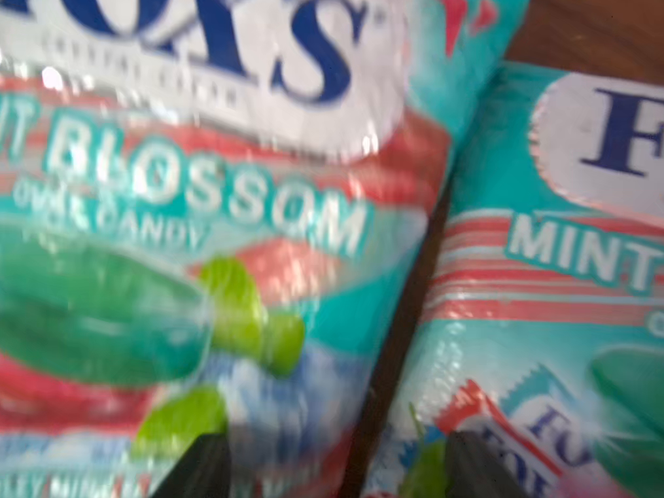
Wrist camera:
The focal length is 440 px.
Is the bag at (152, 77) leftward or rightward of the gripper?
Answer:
Left
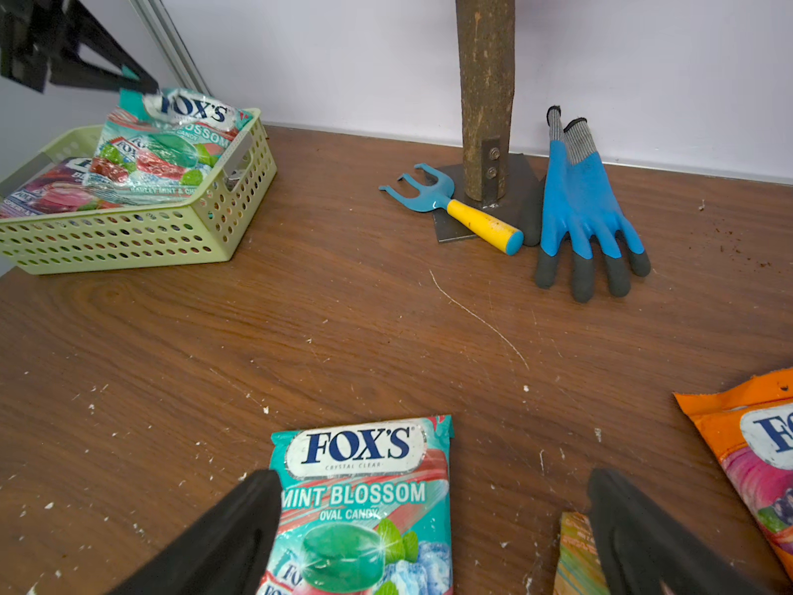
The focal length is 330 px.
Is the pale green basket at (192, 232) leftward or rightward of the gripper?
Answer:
Left
